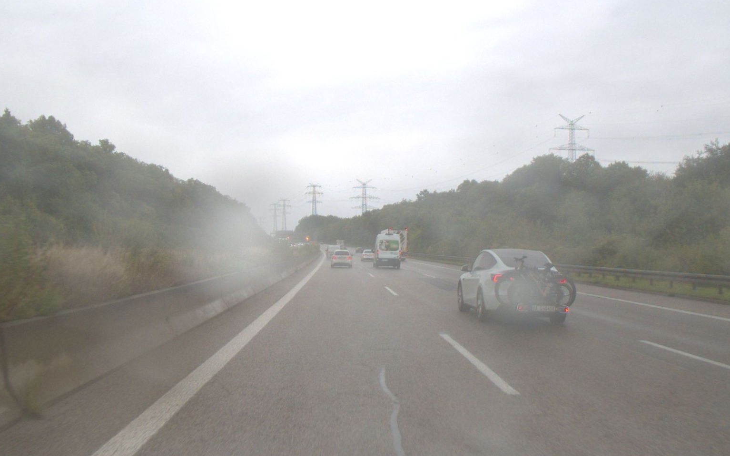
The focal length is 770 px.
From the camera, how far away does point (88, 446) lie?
233 inches

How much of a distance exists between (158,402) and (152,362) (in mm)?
2728

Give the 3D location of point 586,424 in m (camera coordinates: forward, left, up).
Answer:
(6.95, -2.01, -1.70)

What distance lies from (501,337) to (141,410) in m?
8.55

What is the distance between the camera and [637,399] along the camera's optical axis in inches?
325

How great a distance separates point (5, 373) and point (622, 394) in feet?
20.6

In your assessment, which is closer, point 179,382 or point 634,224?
point 179,382

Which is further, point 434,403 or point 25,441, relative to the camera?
point 434,403

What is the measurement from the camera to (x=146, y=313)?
440 inches

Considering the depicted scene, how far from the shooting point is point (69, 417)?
6.85 metres

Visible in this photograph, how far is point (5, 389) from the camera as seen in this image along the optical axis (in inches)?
257

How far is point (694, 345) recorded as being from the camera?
43.4 ft

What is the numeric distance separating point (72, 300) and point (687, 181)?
1818 inches

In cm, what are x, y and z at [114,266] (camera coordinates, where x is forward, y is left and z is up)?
(1103, 360, -53)

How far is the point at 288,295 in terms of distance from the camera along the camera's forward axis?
84.8 feet

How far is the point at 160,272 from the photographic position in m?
14.4

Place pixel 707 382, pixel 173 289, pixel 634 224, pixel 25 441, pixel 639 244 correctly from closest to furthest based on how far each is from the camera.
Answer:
pixel 25 441
pixel 707 382
pixel 173 289
pixel 639 244
pixel 634 224

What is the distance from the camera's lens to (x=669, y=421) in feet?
23.7

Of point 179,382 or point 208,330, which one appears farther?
point 208,330

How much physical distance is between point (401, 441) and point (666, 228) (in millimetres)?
43019

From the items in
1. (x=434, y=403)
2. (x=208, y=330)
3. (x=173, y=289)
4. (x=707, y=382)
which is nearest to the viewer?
(x=434, y=403)

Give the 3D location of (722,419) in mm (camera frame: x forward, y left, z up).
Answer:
(7263, -3387, -1733)

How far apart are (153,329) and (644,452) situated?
7.73 metres
